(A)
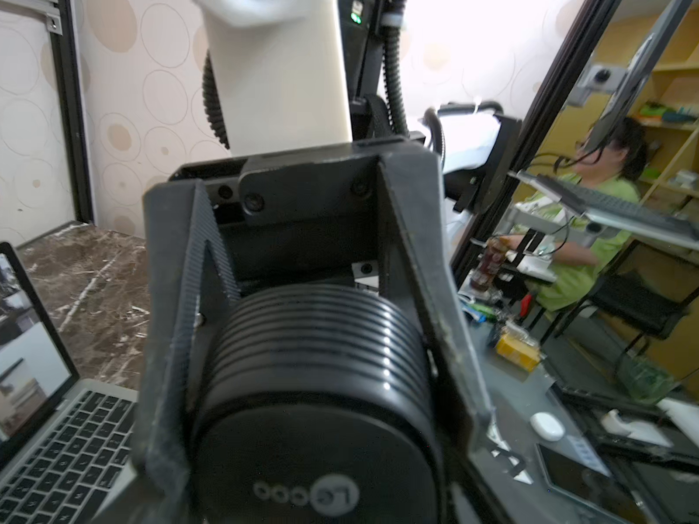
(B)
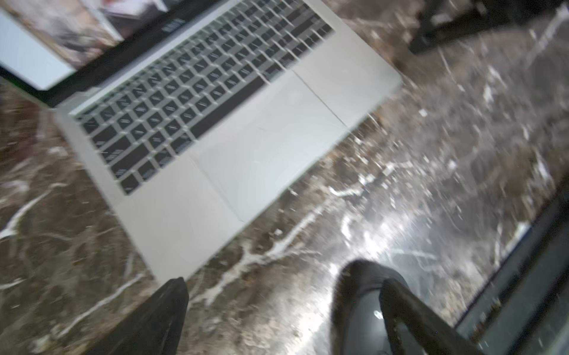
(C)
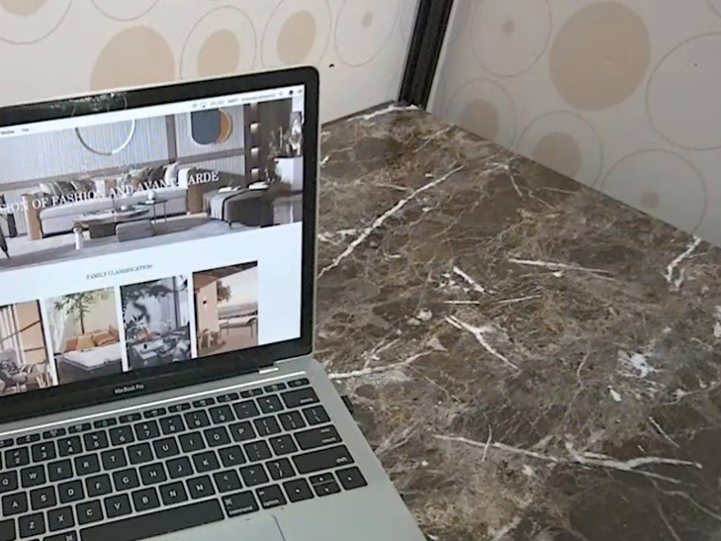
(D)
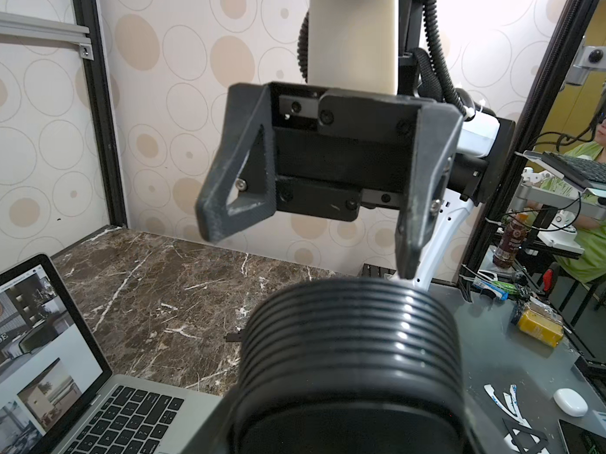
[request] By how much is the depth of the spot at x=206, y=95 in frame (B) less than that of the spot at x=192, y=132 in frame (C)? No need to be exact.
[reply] 9 in
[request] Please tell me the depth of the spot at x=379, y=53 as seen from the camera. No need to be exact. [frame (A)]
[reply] 7 in
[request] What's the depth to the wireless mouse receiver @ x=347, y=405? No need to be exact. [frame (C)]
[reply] 20 in
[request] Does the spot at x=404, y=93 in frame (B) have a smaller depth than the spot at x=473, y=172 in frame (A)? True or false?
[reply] true
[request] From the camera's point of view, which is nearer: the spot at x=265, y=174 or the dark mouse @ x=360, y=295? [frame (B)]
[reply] the dark mouse @ x=360, y=295
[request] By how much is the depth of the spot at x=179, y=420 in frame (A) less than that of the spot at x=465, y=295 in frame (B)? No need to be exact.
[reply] 5 in
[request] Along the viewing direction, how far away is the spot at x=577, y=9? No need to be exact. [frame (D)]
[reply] 20 in
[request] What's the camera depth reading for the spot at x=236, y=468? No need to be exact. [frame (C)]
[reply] 17 in
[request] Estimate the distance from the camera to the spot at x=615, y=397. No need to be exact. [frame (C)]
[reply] 23 in
